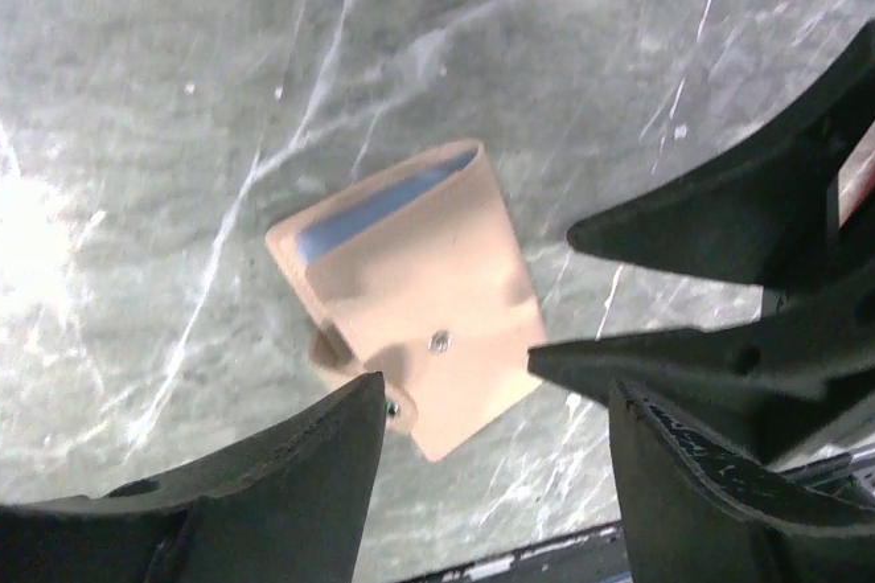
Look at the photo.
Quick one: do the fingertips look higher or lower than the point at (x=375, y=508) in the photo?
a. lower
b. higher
b
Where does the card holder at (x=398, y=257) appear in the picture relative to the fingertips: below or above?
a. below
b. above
b
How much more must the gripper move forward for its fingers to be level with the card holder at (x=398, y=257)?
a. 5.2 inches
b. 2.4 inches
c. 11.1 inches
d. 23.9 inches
b
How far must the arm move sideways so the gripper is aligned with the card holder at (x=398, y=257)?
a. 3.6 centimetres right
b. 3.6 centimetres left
b
